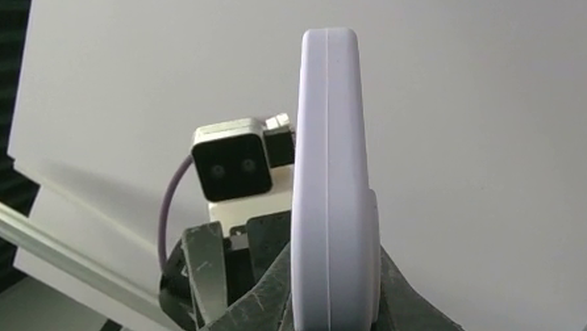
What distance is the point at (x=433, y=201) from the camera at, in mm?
approximately 731 mm
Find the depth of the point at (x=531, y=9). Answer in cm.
approximately 62.0 cm
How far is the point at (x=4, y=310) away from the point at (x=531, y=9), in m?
approximately 3.811 m
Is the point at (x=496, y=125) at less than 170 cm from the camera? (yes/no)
yes
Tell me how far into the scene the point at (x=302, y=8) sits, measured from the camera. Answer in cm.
approximately 71.3 cm
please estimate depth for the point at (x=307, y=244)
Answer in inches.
approximately 3.5 in
